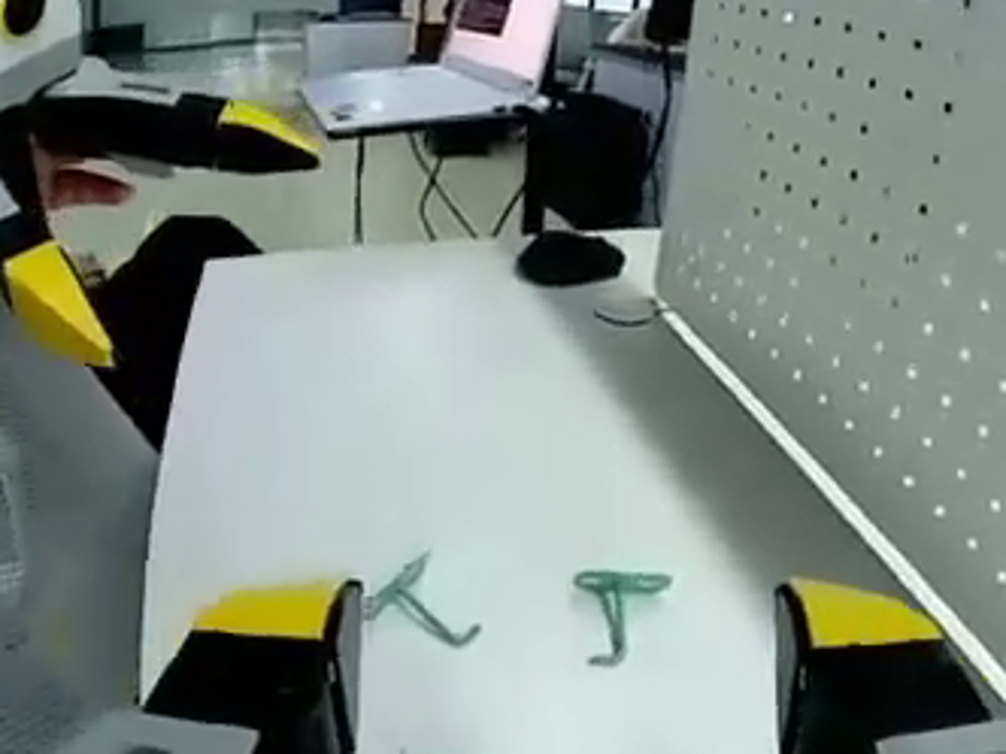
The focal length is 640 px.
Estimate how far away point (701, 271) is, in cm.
47.1
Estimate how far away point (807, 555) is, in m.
0.303
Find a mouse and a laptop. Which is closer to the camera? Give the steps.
Mouse: pixel (565, 255), depth ≈ 59.3 cm
Laptop: pixel (492, 65), depth ≈ 81.8 cm
Compare the depths: 59.3 < 81.8
Closer to the camera: mouse
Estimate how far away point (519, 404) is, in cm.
40.6
